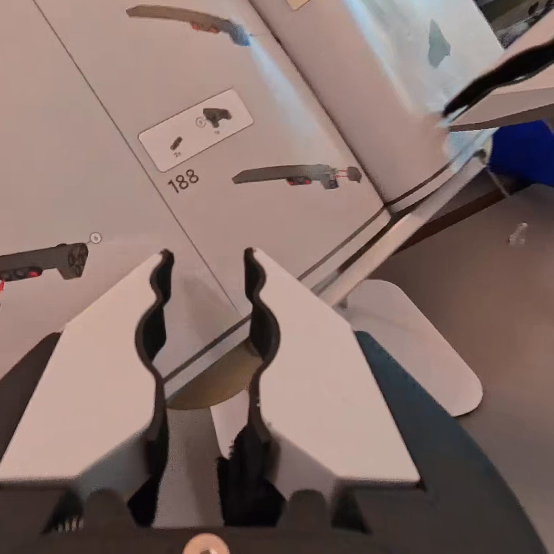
From where this photo was taken, how far away is the surface at (406, 423) (inches)? Roughly is fine. Answer in a sentence.

I'd estimate 3 inches.

Any idea how far the surface at (242, 215) is from the surface at (296, 309) (inches)? Roughly is fine. Tell me briefly.

About 3 inches.

Which is nearest the camera out of the surface at (419, 33) and the surface at (296, 309)? Answer in a sentence.

The surface at (296, 309) is closer to the camera.

